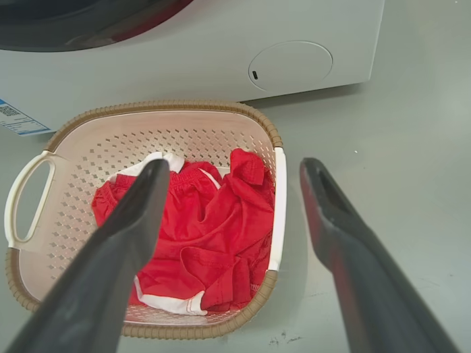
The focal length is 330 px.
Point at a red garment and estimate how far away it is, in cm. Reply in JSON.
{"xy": [210, 258], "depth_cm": 36.9}
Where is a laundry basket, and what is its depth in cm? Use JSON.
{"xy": [196, 129], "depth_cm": 39.7}
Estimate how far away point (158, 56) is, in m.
0.395
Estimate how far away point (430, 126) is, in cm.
43.5
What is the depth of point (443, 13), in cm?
50.5
